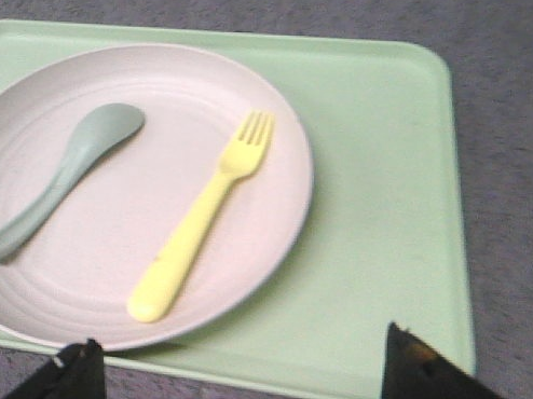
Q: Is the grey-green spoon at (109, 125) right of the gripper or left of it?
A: Left.
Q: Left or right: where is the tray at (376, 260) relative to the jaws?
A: Right.
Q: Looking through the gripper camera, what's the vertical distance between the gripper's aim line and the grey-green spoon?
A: 1.3cm up.
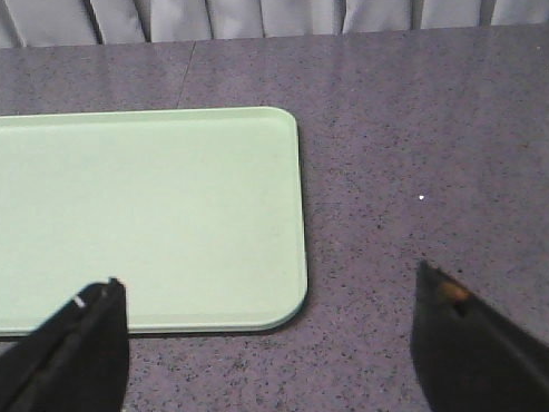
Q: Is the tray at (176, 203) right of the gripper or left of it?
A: Left.
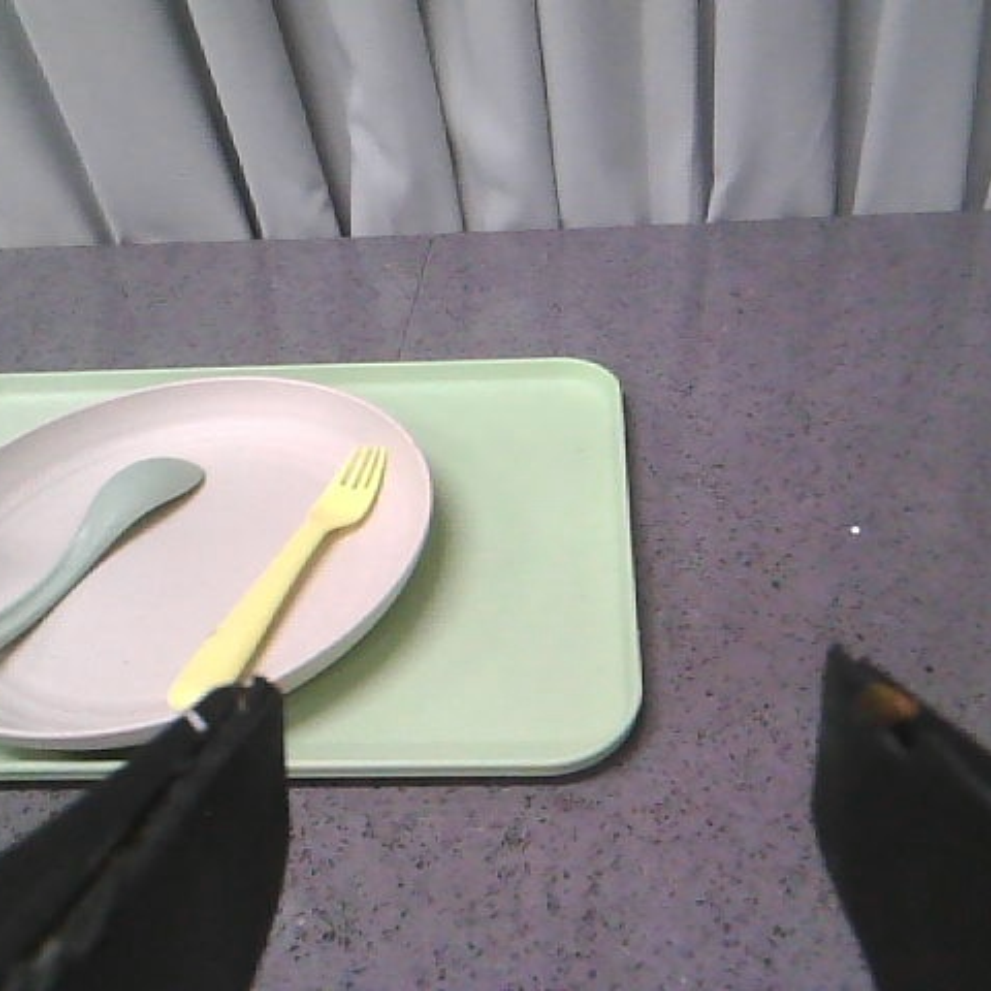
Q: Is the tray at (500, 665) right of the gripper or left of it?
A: Left.
